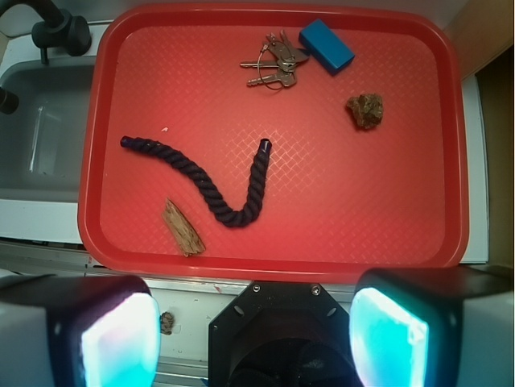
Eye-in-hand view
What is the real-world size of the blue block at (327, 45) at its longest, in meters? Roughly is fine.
0.06 m end to end.
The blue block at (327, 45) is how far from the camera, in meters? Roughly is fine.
The camera is 0.29 m from the blue block at (327, 45).
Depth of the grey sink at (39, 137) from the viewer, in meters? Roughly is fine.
Approximately 0.32 m.
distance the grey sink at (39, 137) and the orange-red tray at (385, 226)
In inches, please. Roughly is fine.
Around 17 in.
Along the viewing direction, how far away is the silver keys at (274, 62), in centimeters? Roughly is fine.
Maybe 30 cm.
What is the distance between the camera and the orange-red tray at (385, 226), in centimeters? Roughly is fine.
28 cm or so.
